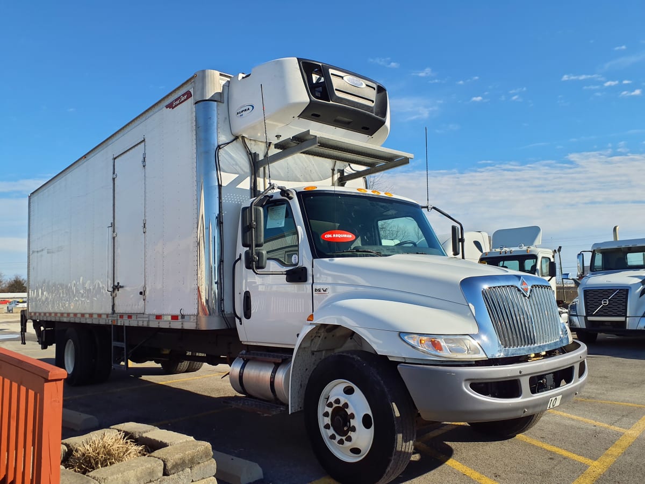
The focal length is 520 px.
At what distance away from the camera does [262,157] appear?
20.7 feet

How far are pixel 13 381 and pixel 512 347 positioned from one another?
357 cm

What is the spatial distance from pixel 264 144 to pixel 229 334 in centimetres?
234

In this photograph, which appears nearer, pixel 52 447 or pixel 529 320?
pixel 52 447

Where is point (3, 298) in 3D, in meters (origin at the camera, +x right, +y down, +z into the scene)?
(-31.95, 5.62, 51.66)

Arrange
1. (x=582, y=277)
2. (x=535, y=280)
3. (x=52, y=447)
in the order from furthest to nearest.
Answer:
(x=582, y=277) → (x=535, y=280) → (x=52, y=447)

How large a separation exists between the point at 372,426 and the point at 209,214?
10.2 ft

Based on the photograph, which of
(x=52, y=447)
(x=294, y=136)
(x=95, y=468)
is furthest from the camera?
(x=294, y=136)

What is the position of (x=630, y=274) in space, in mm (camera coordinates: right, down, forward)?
(7960, 841, 13344)

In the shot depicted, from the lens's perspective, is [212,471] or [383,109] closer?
[212,471]

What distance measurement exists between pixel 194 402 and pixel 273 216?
375 cm

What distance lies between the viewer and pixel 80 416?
6.22 meters

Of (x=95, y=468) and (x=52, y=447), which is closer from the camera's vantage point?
(x=52, y=447)

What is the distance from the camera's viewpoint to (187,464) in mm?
3688

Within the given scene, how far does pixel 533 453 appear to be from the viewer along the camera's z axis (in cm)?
490

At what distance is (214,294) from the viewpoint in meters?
5.85

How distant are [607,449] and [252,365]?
3.58 m

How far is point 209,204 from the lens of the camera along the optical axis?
5.91m

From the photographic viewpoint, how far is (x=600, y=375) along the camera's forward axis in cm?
898

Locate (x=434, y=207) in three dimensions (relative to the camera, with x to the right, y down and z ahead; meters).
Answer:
(1.31, -0.40, 6.07)

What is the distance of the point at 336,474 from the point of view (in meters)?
4.11

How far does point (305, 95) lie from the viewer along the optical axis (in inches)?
225

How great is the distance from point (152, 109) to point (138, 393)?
4586 millimetres
